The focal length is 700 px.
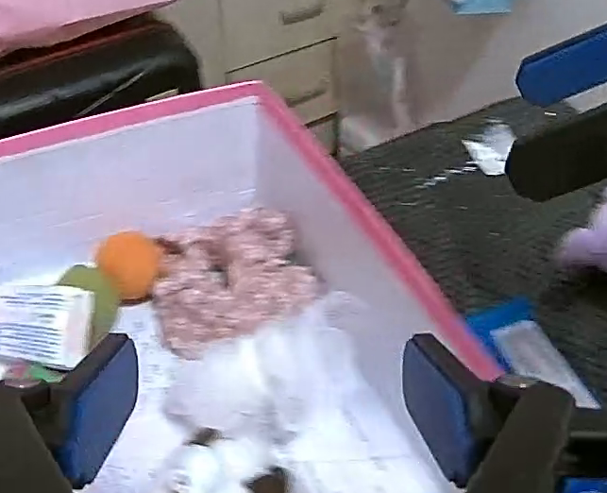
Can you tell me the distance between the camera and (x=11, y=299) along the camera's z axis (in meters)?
0.385

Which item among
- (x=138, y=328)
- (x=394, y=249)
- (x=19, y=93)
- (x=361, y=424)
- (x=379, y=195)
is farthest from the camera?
(x=19, y=93)

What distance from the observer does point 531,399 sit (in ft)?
0.319

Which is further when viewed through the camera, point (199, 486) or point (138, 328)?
point (138, 328)

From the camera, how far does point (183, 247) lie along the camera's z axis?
0.420m

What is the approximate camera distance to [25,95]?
88.7 cm

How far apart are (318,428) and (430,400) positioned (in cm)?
25.0

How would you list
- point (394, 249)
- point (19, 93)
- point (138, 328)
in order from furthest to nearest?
point (19, 93)
point (138, 328)
point (394, 249)

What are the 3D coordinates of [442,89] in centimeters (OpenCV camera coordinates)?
(27.4, -30.4, 133.9)

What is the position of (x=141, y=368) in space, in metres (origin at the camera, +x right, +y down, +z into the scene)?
(-0.090, 0.069, 0.385)

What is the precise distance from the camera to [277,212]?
0.421 metres

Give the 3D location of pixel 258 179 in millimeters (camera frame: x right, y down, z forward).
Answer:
(-29, -43, 451)

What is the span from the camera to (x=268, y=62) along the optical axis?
1.357 metres

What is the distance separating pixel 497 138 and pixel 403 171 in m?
0.084

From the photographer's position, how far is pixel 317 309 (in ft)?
1.140

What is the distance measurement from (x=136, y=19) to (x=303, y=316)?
2.666 ft

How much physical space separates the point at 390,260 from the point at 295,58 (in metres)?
1.149

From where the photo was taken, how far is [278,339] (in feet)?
1.101

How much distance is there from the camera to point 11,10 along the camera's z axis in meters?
0.853

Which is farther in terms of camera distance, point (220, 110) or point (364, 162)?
point (364, 162)

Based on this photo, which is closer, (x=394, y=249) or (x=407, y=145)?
(x=394, y=249)

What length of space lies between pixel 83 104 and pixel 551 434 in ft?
3.022
